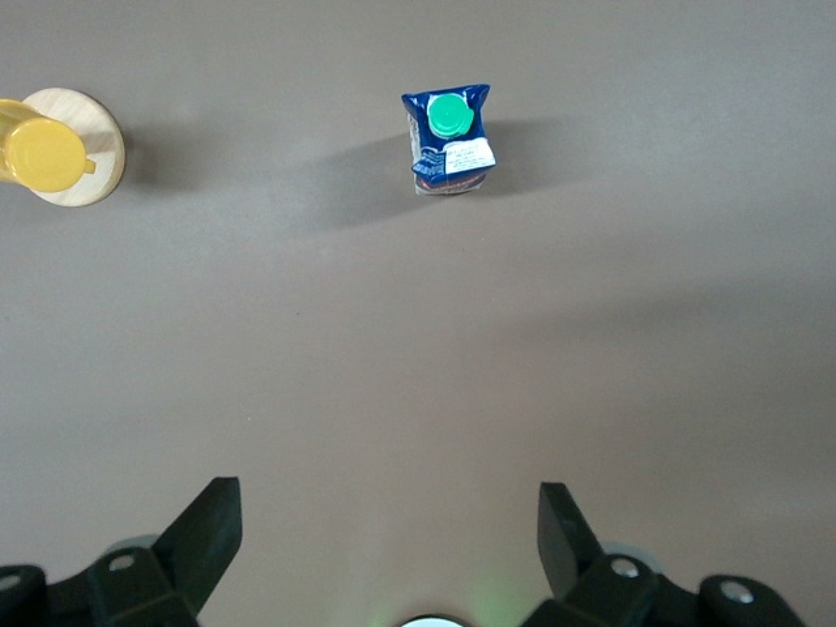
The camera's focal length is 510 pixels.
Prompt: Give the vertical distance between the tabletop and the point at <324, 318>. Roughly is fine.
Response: Its height is 0.00 m.

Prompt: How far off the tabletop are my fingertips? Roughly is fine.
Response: I'd estimate 0.46 m.

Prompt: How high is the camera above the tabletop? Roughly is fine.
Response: It's 0.60 m up.

